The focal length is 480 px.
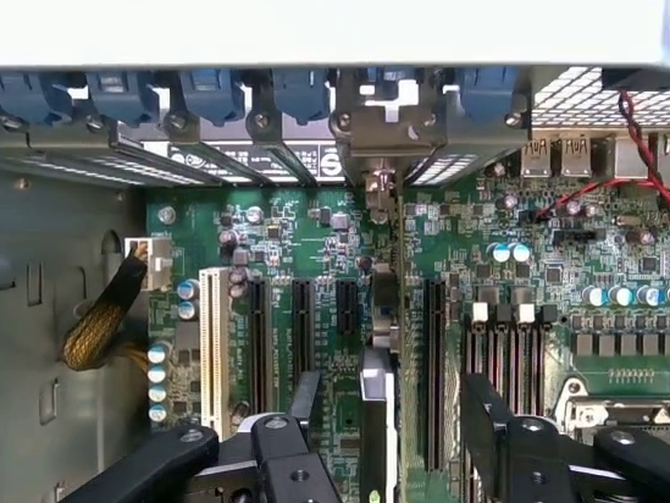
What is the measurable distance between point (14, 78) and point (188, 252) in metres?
0.131

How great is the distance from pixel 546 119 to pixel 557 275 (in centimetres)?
8.0

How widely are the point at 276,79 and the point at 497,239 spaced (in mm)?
152

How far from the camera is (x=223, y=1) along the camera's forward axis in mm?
75

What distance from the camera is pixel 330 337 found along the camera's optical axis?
8.97 inches

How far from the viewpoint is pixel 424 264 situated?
8.85 inches

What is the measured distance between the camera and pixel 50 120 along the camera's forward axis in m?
0.114

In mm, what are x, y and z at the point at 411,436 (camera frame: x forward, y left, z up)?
(227, -37, -88)

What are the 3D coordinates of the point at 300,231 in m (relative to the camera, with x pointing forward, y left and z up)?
(0.227, 0.016, 0.009)

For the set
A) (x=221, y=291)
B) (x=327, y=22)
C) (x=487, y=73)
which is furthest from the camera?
(x=221, y=291)

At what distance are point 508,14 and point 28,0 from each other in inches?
2.96

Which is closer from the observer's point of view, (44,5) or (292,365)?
(44,5)

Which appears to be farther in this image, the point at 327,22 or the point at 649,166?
the point at 649,166

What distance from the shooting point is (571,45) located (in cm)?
7.3

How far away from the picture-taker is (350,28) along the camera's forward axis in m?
0.074

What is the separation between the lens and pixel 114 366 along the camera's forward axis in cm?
21.7

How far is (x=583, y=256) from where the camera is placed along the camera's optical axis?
221 millimetres
